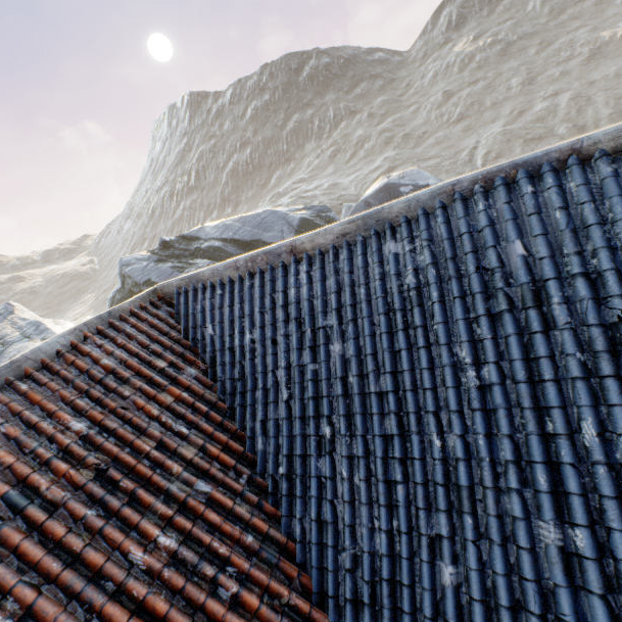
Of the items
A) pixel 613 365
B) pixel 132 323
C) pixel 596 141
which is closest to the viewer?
pixel 613 365

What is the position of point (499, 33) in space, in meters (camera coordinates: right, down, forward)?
(39.15, -57.54, 66.61)

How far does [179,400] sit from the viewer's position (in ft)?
13.8

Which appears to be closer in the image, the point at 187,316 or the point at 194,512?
the point at 194,512

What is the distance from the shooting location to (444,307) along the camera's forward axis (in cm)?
312

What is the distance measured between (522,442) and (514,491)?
14.9 inches

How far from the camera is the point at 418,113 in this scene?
62.0m

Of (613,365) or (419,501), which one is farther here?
(419,501)

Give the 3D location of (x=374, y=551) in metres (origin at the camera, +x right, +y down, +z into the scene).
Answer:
(0.58, 2.20, 3.00)

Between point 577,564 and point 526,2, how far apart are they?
4241 inches

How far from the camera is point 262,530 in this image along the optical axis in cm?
340

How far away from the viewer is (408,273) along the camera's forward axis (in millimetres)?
3355

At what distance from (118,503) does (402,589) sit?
2692mm

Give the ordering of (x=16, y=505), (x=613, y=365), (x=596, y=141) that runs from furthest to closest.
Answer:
(x=16, y=505)
(x=596, y=141)
(x=613, y=365)

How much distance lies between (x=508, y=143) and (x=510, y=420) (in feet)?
153

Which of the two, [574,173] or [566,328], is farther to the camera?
[574,173]

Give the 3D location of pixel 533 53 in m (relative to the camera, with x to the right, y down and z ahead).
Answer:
(38.94, -45.01, 56.15)

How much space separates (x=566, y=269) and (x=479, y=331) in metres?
0.84

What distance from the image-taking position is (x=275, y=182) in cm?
7675

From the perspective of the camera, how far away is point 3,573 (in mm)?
2560

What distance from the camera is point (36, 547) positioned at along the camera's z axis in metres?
2.74

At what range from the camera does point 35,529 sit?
2848 mm

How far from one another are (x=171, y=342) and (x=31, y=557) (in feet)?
8.77
